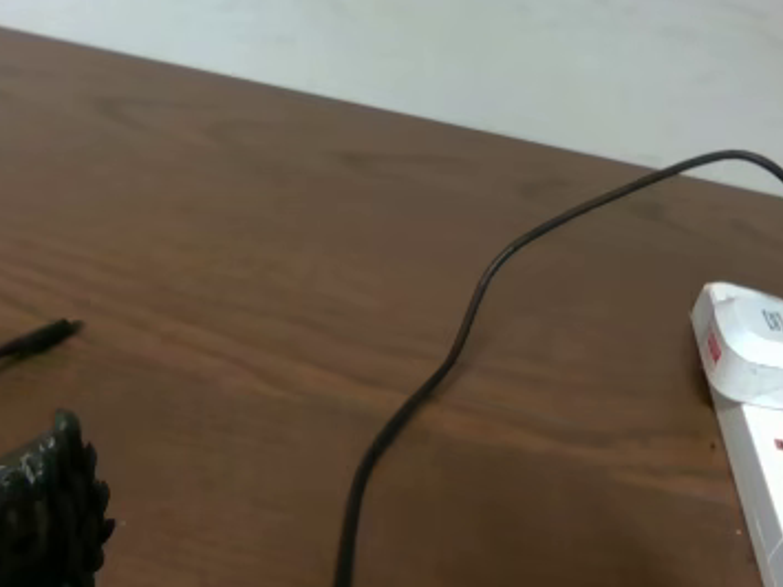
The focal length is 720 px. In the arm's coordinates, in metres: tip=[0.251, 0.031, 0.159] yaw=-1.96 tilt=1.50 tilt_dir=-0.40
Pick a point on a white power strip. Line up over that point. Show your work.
White power strip: at (764, 433)
Spot straight below the gripper: below the picture
Gap right in the picture ≈ 0.168 m
Gap up in the picture ≈ 0.172 m
Picture right, in the arm's axes = (cos(yaw), sin(yaw)) = (cos(-1.96), sin(-1.96)) = (-0.379, -0.925)
Picture up, in the arm's axes = (-sin(yaw), cos(yaw)) = (0.925, -0.379)
Move = gap right × picture right + gap up × picture up = 0.168 × (-0.379, -0.925) + 0.172 × (0.925, -0.379) = (0.095, -0.221) m
New position = tip + move = (0.251, 0.031) + (0.095, -0.221) = (0.346, -0.190) m
Length of the move = √(0.095² + (-0.221)²) = 0.241 m
Already lined up (within 0.02 m)? 0.241 ≥ 0.02, so no
